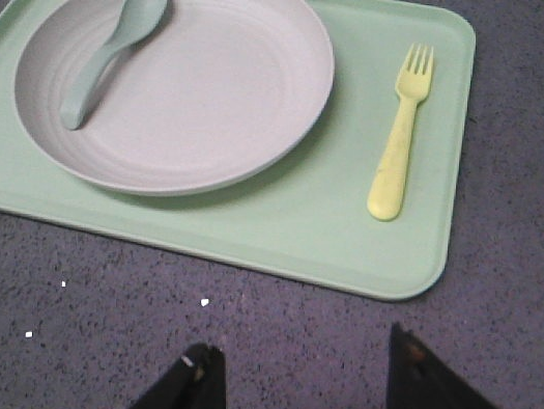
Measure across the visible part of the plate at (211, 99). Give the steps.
True span ≈ 21.4 cm
Opposite edges: (15, 97), (327, 97)
Span in the image = 327 - 15 = 312 px
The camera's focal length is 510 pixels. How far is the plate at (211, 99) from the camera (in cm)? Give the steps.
Depth = focal length * true span / span in the image = 510 * 21.4 / 312 = 35.0 cm
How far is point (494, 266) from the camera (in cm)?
32.2
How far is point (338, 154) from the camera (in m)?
0.364
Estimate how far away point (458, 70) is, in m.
0.401
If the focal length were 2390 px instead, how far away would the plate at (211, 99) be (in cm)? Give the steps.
Depth = focal length * true span / span in the image = 2390 * 21.4 / 312 = 163.9 cm
